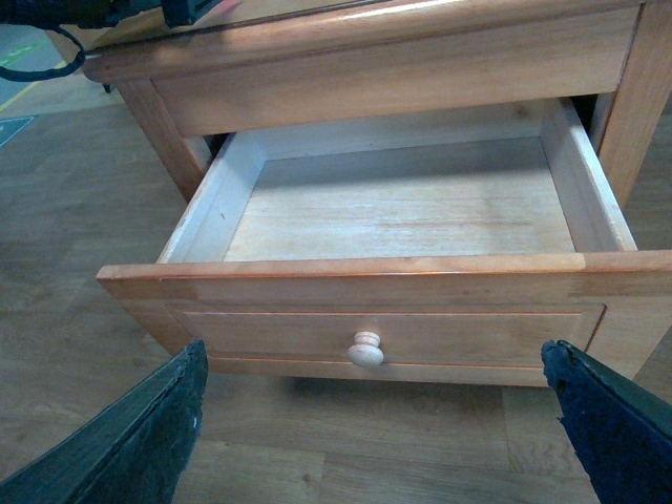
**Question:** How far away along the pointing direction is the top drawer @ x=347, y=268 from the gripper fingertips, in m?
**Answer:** 0.138

